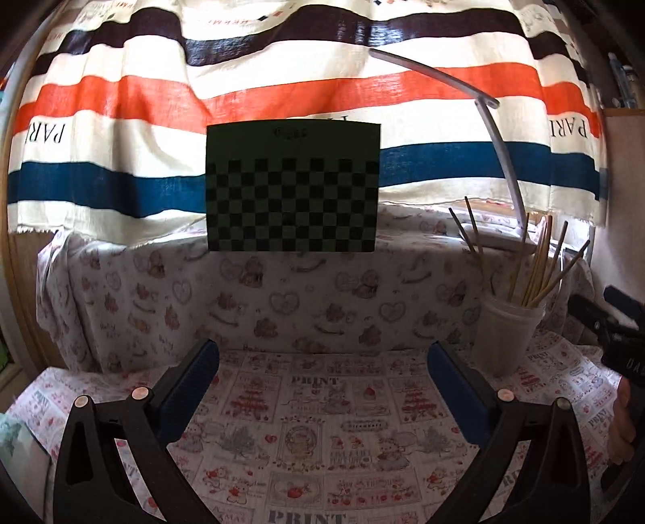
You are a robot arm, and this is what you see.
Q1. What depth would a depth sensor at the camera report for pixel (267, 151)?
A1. 210 millimeters

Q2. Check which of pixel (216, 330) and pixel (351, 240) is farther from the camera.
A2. pixel (216, 330)

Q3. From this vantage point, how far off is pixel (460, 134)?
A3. 323 millimeters

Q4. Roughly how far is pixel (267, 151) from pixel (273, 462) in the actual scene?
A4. 275 millimeters

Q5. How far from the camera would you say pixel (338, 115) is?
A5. 346 millimeters

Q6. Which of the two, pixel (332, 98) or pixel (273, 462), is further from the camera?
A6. pixel (332, 98)

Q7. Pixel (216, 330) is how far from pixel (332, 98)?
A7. 391 millimeters

